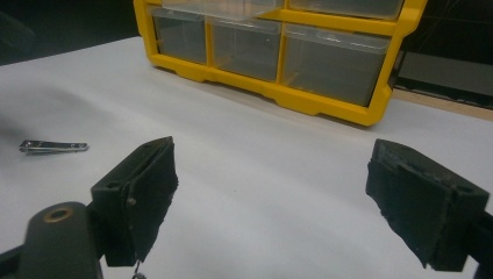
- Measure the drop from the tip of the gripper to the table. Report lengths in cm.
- ~9.3 centimetres
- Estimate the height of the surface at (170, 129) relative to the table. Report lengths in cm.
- ~0.0 centimetres
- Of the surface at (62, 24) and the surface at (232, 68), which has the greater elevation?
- The surface at (62, 24)
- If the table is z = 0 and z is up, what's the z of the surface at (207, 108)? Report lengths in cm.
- ~0.0 centimetres
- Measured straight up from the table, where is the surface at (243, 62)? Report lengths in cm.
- ~4.4 centimetres
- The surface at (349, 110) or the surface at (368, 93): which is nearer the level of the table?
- The surface at (349, 110)
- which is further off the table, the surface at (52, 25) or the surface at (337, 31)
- The surface at (337, 31)
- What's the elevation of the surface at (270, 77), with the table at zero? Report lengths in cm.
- ~3.2 centimetres
